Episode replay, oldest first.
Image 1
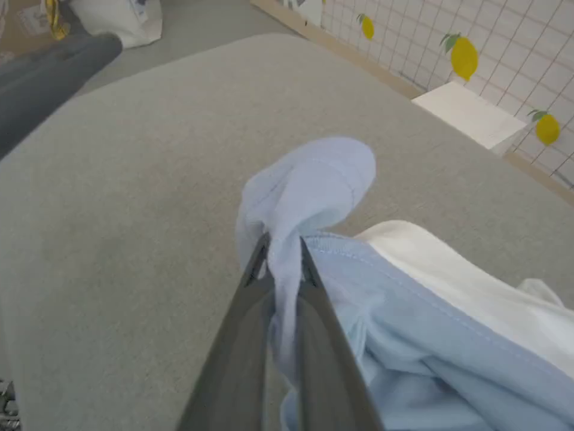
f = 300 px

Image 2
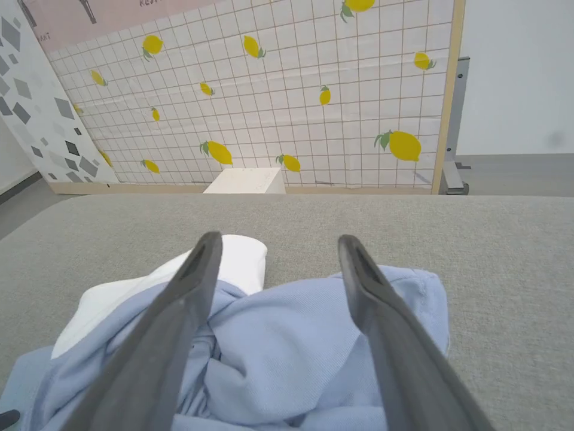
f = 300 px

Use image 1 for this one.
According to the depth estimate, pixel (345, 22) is 1.026 meters from the camera.
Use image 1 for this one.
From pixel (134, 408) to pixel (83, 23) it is 1.535 meters.
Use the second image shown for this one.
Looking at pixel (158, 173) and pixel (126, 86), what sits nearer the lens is pixel (126, 86).
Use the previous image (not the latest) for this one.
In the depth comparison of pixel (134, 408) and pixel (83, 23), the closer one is pixel (134, 408).
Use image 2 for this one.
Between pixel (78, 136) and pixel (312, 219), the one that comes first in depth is pixel (312, 219).
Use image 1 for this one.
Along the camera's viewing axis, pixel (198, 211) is 0.272 meters out.
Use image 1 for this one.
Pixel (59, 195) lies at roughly 0.291 meters from the camera.
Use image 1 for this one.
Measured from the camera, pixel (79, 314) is 0.225 meters away.
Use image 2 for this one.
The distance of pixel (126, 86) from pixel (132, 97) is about 0.039 meters.
